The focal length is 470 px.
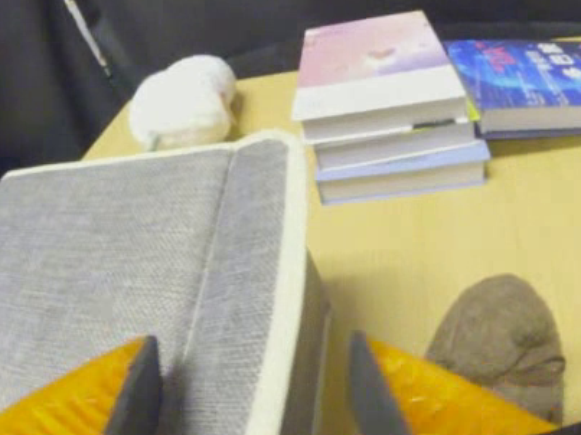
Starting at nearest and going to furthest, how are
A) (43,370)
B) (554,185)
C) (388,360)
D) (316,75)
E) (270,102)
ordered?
1. (388,360)
2. (43,370)
3. (554,185)
4. (316,75)
5. (270,102)

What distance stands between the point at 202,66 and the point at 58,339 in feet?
1.703

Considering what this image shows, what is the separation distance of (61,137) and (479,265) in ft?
2.401

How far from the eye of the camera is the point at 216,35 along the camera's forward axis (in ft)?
2.739

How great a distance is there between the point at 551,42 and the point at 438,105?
0.284m

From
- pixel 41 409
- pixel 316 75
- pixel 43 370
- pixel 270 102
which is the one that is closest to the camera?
pixel 41 409

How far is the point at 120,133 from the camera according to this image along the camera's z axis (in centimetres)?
71.7

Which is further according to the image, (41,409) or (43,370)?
(43,370)

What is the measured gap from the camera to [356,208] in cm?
44.2

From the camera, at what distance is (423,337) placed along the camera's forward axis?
32.8 cm

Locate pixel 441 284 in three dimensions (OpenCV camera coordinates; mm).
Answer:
(119, 63, 358)

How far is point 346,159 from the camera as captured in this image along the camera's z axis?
430 millimetres

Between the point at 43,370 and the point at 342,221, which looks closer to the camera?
the point at 43,370

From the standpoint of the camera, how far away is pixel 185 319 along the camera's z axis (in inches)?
6.62

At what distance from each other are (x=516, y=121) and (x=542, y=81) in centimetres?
8.9

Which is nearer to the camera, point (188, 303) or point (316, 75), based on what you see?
point (188, 303)

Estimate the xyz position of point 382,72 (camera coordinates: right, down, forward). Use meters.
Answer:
(0.096, -0.167, 0.453)

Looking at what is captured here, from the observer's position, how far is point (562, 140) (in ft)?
1.403

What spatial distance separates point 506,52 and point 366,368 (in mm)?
514

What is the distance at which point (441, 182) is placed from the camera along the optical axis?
425 mm

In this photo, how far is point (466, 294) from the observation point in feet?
1.037

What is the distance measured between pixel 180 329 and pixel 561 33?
85.7cm

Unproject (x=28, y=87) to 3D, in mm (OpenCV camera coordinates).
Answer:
(-453, -248, 695)
